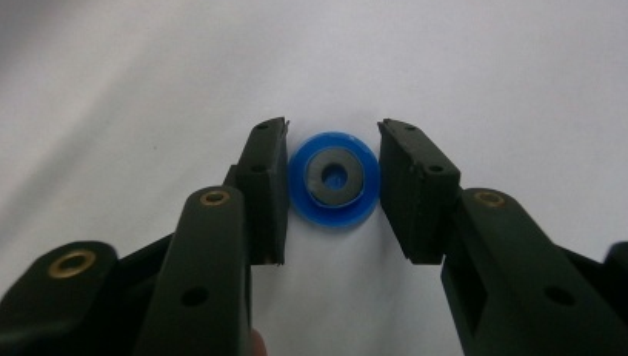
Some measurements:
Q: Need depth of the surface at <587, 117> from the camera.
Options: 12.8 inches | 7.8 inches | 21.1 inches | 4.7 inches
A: 4.7 inches
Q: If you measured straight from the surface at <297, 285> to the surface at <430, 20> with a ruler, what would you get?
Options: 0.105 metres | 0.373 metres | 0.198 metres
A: 0.105 metres
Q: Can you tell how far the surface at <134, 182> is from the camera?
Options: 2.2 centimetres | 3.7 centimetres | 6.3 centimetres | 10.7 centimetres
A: 10.7 centimetres
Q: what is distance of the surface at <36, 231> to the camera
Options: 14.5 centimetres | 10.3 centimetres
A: 10.3 centimetres
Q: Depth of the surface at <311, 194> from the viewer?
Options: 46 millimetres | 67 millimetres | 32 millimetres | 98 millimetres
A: 98 millimetres
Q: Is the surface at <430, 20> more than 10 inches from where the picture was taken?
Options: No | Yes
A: No
